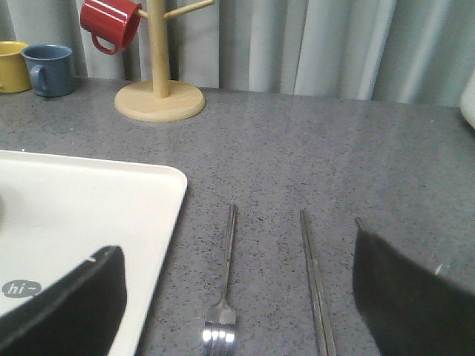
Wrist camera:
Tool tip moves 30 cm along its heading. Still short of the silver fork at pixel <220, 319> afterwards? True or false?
False.
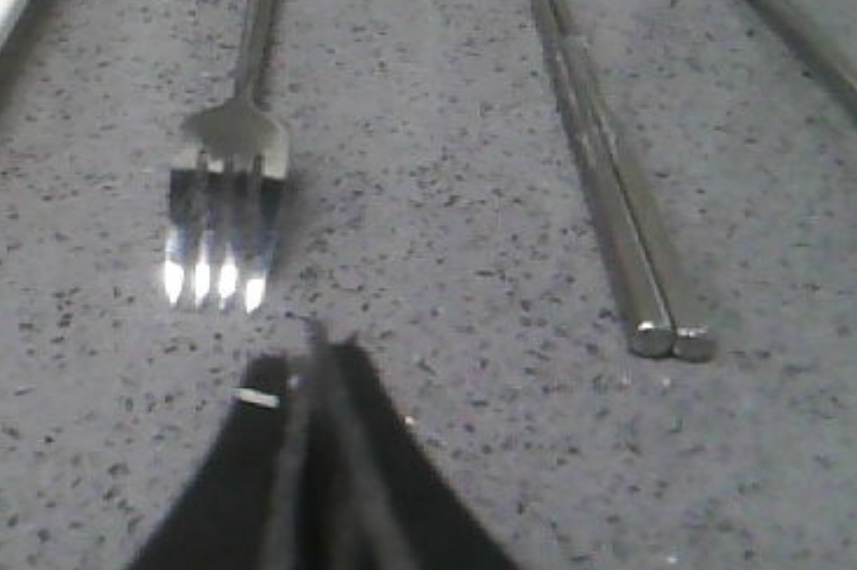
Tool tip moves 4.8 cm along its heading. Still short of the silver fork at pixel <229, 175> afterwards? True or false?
True.
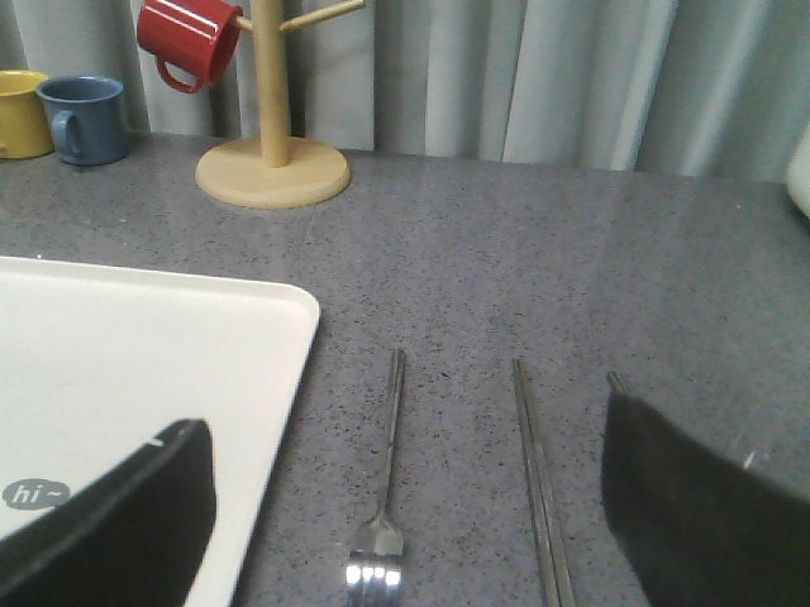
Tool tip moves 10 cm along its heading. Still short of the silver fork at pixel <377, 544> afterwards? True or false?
True.
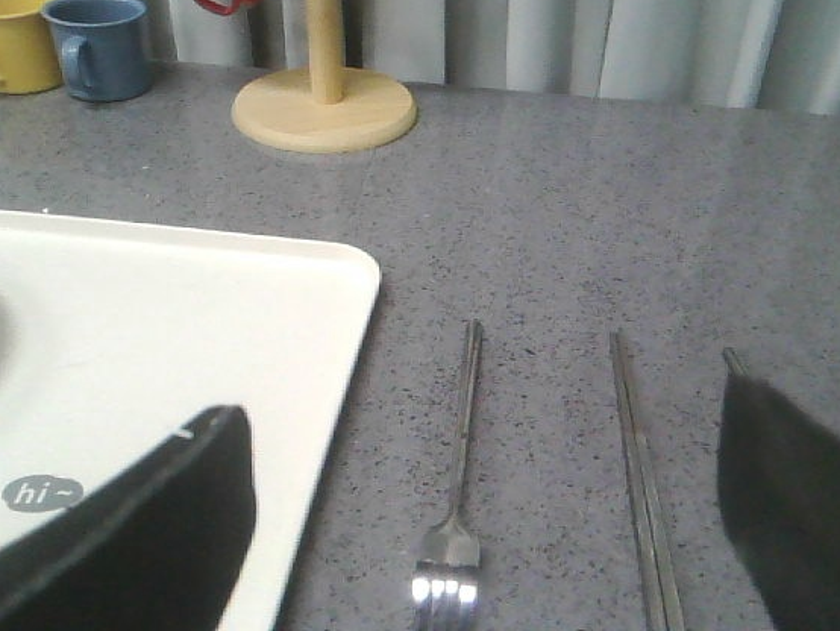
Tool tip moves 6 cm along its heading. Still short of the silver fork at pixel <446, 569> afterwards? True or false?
True.
